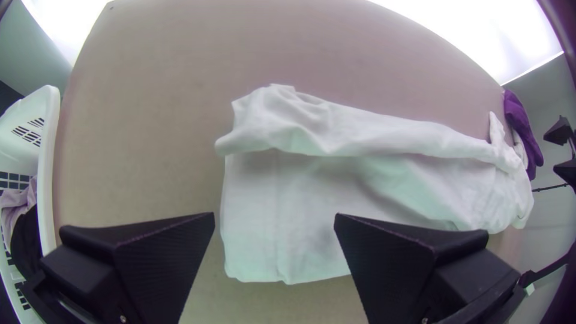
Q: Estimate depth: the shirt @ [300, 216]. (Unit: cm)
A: 12.0 centimeters
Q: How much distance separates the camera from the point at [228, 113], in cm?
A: 16.7 centimeters
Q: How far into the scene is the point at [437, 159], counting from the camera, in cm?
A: 14.0 centimeters
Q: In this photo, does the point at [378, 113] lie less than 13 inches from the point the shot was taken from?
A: yes
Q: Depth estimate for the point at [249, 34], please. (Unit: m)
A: 0.182 meters
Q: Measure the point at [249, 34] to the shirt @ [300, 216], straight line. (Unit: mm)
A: 182 millimeters
